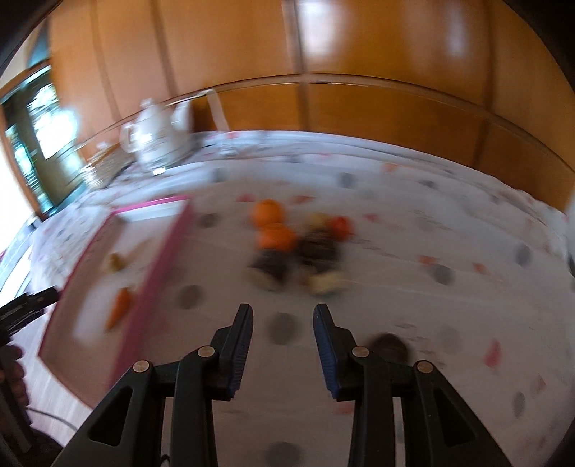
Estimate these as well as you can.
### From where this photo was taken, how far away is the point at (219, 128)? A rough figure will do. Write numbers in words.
Twenty inches

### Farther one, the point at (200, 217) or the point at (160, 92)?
The point at (160, 92)

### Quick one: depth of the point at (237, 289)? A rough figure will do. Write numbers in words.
Nine inches

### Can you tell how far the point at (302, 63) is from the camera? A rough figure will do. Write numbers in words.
Thirteen inches

